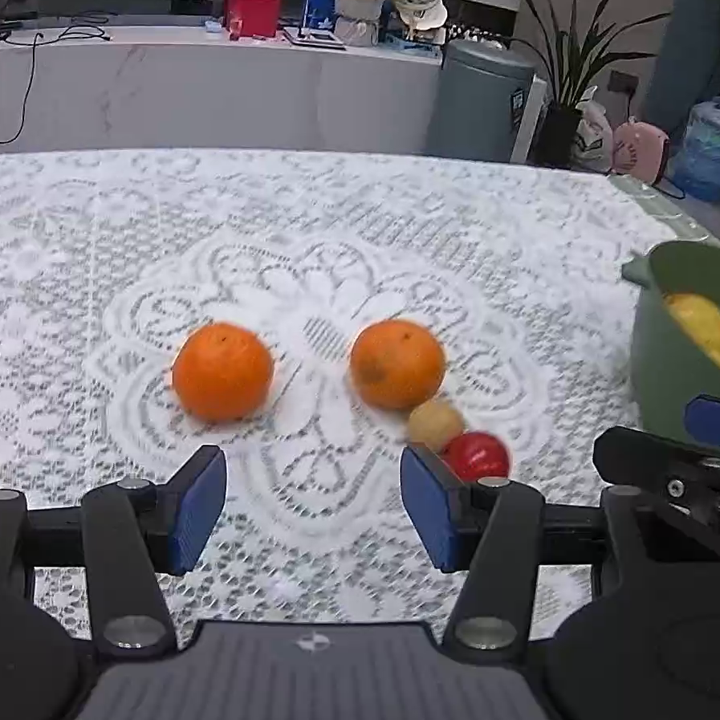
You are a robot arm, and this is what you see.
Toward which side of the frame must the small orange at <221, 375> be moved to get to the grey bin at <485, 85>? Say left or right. right
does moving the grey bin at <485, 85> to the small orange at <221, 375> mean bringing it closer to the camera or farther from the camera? closer
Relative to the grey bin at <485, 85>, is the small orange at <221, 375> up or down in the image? down
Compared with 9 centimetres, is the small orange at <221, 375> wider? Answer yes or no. no
